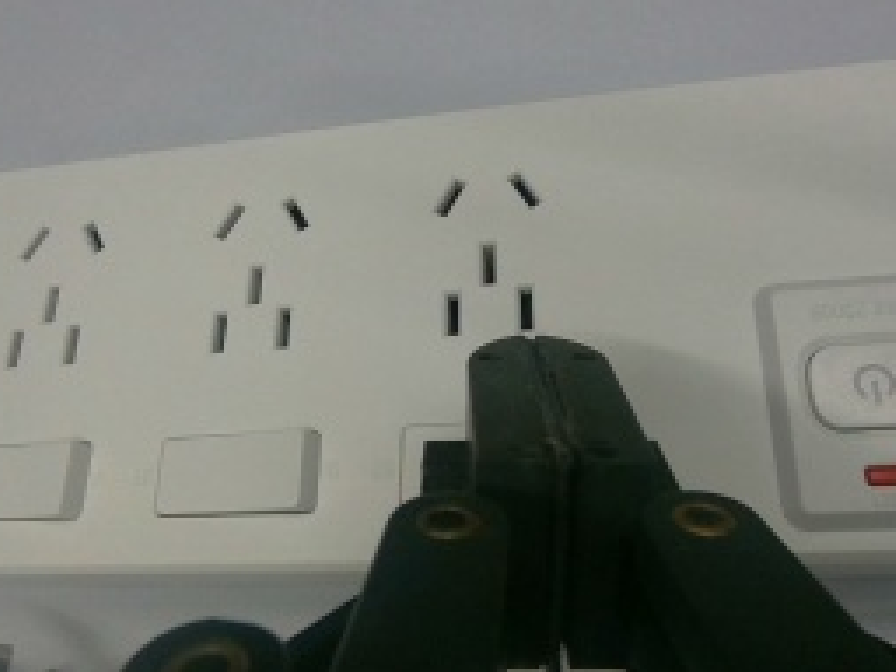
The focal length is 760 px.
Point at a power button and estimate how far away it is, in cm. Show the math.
Location: (876, 379)
Edges: (876, 341), (876, 428)
Size in the image = 428 − 341 = 87 px
Physical size ≈ 1.3 cm
Depth = focal length × physical size / size in the image = 760 × 1.3 / 87 = 11.4 cm
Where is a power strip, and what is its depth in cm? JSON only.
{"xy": [169, 330], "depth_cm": 14.2}
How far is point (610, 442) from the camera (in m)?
0.08
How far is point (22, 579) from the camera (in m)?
0.14
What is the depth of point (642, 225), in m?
0.13
